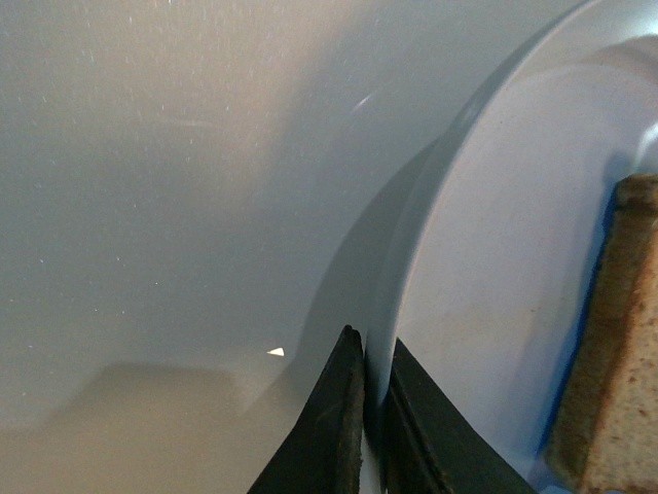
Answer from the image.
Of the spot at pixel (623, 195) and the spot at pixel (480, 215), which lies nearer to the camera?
The spot at pixel (480, 215)
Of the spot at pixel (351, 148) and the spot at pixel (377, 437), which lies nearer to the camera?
The spot at pixel (377, 437)
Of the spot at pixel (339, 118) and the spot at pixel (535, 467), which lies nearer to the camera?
The spot at pixel (339, 118)
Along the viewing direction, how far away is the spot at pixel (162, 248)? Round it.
11 centimetres
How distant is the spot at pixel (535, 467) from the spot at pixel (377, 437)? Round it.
9 centimetres
